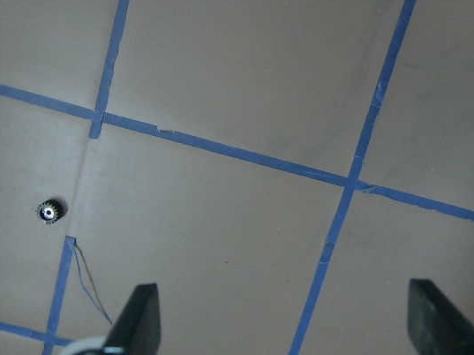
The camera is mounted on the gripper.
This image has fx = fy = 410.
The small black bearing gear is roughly 25mm across.
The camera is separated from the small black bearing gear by 387mm.
